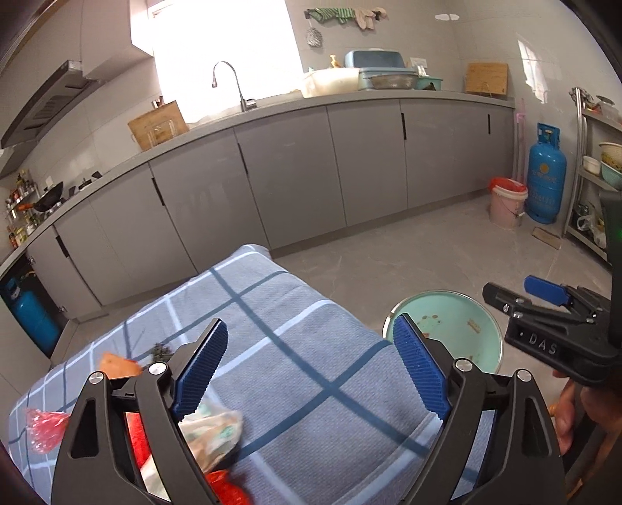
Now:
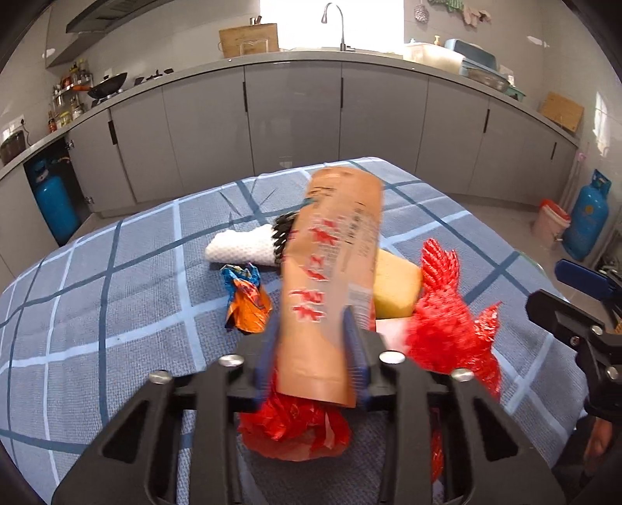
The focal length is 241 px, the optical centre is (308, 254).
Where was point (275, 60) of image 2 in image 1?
[172, 147]
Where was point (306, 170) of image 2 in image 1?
[172, 297]
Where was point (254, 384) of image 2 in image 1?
on the gripper
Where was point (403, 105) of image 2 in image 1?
[308, 146]
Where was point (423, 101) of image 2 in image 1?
[327, 135]
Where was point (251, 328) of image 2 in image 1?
hidden
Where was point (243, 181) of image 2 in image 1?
[128, 322]
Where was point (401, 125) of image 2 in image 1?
[312, 168]
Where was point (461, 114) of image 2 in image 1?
[373, 131]
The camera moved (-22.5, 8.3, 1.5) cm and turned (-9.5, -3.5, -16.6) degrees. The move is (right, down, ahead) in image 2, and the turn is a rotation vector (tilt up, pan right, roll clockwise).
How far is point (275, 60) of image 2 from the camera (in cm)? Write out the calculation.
Same point in image 1: (172, 147)
Lens distortion: too large to triangulate
Depth ≈ 76.4 cm
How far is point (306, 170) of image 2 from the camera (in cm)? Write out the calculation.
Same point in image 1: (172, 297)
Lens distortion: too large to triangulate
Depth ≈ 38.4 cm
